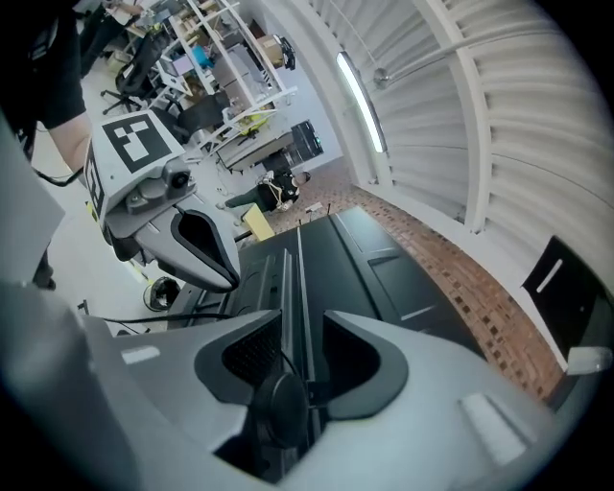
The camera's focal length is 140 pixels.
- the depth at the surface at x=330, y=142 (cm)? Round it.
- 384 cm
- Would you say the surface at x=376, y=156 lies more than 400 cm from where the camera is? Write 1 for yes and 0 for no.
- 0
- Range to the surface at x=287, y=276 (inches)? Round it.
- 9 in
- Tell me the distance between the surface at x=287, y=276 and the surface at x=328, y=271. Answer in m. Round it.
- 0.11 m
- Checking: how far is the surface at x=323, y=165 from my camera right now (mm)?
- 4181 mm
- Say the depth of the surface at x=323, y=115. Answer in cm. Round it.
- 333 cm
